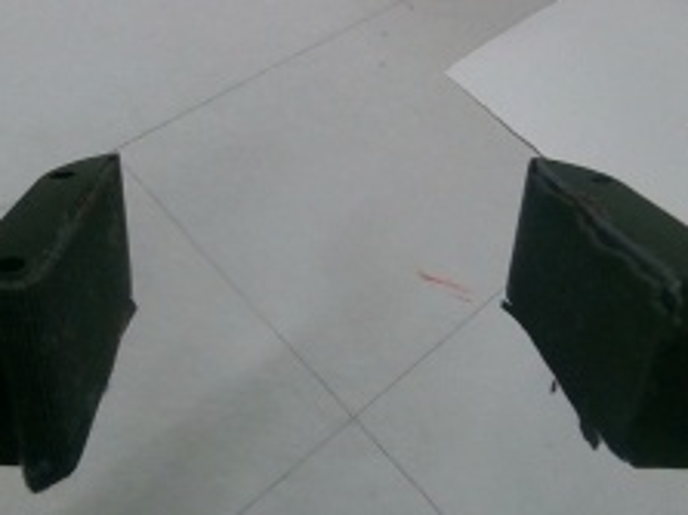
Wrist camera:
Point (356,488) is it farther from camera than point (529,38)? Answer yes or no.

No

How far does the camera sit from point (618,198)? Measure in centimeters.

9.6

Between point (356,488) and point (248,26), how far is it? Measure in centimeters.

14.0

Distance of point (263,60) from camera < 9.5 centimeters? Answer yes or no.

No

